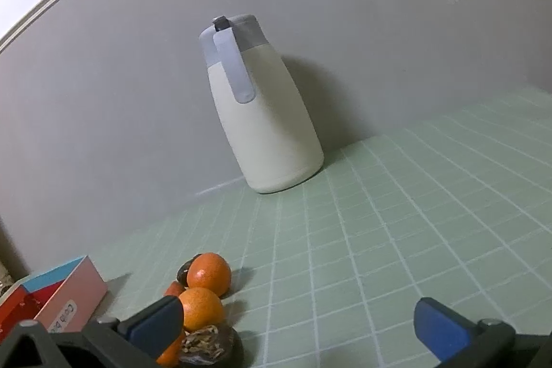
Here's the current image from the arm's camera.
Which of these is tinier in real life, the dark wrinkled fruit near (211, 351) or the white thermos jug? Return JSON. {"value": "dark wrinkled fruit"}
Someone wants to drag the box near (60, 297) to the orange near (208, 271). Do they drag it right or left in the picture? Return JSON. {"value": "right"}
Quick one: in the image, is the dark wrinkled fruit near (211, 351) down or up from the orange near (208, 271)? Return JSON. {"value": "down"}
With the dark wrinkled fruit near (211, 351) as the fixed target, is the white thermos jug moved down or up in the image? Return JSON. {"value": "down"}
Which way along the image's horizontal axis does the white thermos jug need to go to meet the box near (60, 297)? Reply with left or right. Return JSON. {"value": "left"}
